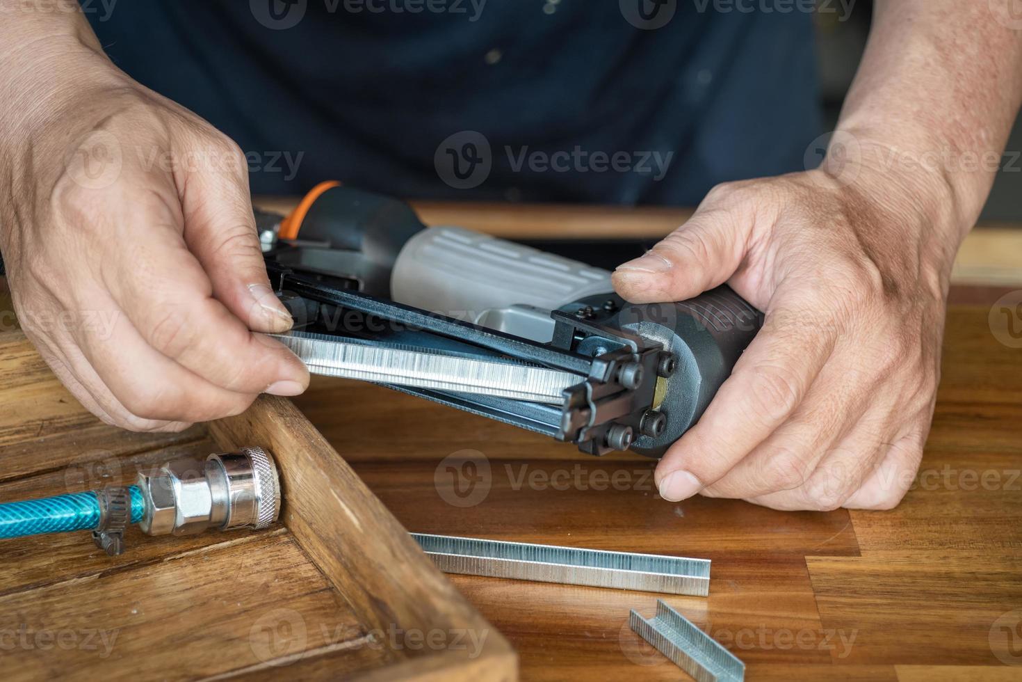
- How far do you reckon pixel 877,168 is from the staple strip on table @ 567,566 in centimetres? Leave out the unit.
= 24.9
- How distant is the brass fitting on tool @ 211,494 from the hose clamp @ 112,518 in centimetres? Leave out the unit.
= 3.4
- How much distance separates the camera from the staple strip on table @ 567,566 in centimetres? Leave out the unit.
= 52.2
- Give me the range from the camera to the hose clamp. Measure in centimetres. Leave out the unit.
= 49.4
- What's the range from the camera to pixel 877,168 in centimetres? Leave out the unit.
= 65.0
